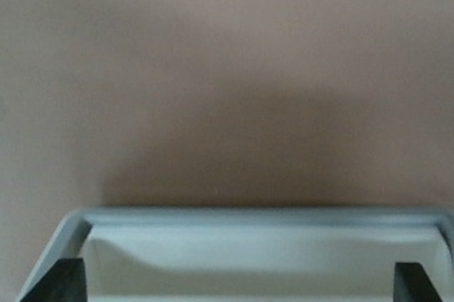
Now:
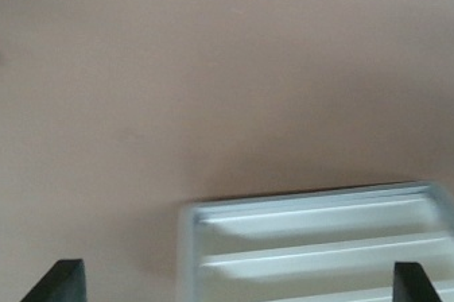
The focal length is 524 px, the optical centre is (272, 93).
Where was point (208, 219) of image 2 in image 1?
[103, 233]
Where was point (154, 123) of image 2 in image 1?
[25, 85]
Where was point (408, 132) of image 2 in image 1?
[417, 132]
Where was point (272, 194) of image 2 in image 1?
[205, 208]
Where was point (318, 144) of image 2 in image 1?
[273, 139]
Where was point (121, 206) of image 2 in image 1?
out of view
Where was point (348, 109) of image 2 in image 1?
[320, 87]
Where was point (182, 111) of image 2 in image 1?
[65, 70]
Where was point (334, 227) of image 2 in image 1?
[293, 266]
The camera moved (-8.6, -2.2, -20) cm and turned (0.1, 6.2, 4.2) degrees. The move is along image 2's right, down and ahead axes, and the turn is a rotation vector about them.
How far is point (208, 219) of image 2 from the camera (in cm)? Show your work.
Match in image 1: (103, 233)
Lens distortion: small
Without the rotation = (103, 233) rotated by (-0.1, -6.2, -4.2) degrees = (49, 254)
Disparity in x = 49 - 208 = -159 px
Pixels from centre = 49 - 272 = -223 px
Depth = (focal length * move right - pixels from centre * move ahead) / disparity = (524 * (-8.6) - (-223) * (-20)) / (-159) = (-4506.4 - 4460) / (-159) = -8966.4 / (-159) = 56.4 cm
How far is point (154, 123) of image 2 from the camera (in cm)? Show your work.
Match in image 1: (25, 85)
Lens distortion: small
Without the rotation = (25, 85) rotated by (-0.1, -6.2, -4.2) degrees = (-48, 107)
Disparity in x = -48 - 154 = -202 px
Pixels from centre = -48 - 272 = -320 px
Depth = (focal length * move right - pixels from centre * move ahead) / disparity = (524 * (-8.6) - (-320) * (-20)) / (-202) = (-4506.4 - 6400) / (-202) = -10906.4 / (-202) = 54.0 cm
